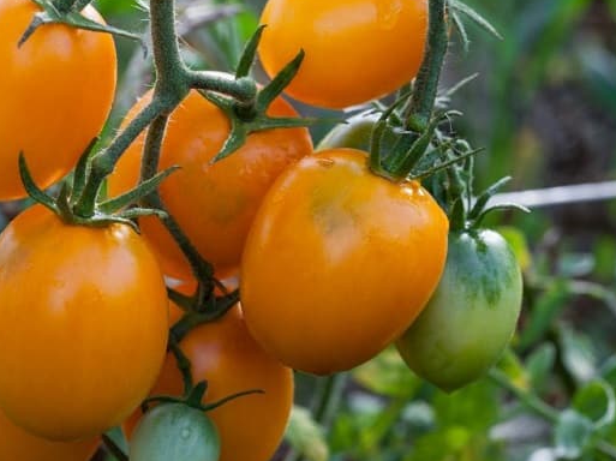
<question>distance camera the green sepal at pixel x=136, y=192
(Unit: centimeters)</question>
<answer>Depth: 51.5 cm.</answer>
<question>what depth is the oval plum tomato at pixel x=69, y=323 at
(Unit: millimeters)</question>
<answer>Approximately 506 mm.</answer>
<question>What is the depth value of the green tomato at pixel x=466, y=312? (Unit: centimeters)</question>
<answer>55.7 cm from the camera.</answer>
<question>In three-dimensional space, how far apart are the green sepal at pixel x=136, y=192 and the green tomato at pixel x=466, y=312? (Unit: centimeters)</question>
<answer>I'd say 10.5 cm.</answer>
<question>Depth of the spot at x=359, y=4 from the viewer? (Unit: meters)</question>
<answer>I'd say 0.549 m.</answer>
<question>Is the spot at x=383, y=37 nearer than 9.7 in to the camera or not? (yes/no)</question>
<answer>No.</answer>
